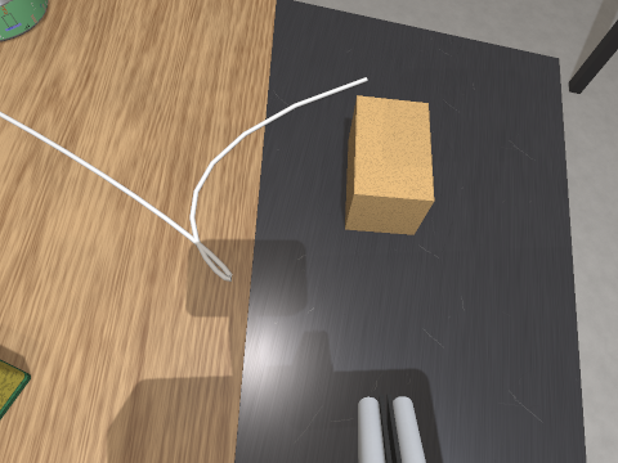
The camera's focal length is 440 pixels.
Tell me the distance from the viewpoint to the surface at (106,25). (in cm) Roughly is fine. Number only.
40
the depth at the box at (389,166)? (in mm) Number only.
284
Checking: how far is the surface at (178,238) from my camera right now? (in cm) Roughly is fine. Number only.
32
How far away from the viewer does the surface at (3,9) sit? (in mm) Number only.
362
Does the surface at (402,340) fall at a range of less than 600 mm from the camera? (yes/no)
yes
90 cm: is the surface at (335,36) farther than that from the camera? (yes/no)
no
